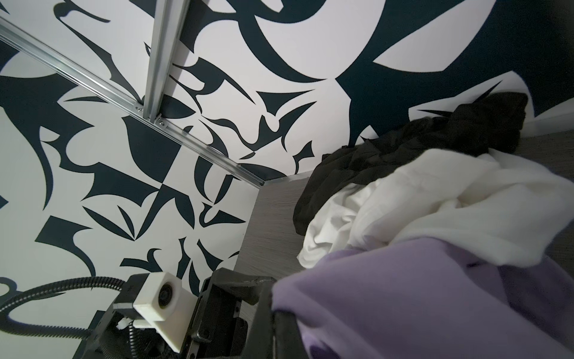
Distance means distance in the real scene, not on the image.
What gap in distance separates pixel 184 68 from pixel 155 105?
0.150 m

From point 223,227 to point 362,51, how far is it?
612 mm

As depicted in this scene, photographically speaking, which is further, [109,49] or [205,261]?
[205,261]

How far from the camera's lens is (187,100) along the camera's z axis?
1.591ft

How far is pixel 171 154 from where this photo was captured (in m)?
0.629

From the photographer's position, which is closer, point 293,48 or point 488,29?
point 488,29

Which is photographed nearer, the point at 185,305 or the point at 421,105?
the point at 185,305

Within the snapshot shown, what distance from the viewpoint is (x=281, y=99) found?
388mm

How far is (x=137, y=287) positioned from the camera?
188 mm

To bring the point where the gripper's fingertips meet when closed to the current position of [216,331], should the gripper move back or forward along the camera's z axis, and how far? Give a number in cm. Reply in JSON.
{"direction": "forward", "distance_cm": 13.0}

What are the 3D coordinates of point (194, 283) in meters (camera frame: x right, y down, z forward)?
(-0.253, 0.299, 0.631)

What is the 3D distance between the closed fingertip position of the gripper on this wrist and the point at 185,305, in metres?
0.178

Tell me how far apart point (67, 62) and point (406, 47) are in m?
0.718

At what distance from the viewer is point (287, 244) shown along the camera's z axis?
0.496 m

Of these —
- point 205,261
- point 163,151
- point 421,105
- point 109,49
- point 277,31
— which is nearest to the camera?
point 277,31

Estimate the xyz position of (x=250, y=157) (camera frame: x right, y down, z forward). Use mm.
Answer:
(-79, -71, 649)

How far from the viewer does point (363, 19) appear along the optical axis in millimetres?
237

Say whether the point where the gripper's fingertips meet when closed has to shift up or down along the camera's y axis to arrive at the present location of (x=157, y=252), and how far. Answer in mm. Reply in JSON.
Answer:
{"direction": "down", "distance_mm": 140}

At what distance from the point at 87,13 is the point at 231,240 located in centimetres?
61.9

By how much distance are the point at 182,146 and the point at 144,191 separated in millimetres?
169

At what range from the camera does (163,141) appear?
62.1cm

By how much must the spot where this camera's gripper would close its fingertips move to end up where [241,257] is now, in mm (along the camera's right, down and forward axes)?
(-105, 172, 538)

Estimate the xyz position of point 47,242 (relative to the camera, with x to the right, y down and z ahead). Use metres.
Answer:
(-0.520, 0.130, 0.459)

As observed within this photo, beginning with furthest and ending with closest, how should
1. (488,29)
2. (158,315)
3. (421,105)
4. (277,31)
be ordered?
(421,105), (277,31), (488,29), (158,315)

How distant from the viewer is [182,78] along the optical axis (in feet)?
1.389

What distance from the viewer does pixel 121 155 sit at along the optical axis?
1.826 ft

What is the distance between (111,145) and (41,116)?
141 millimetres
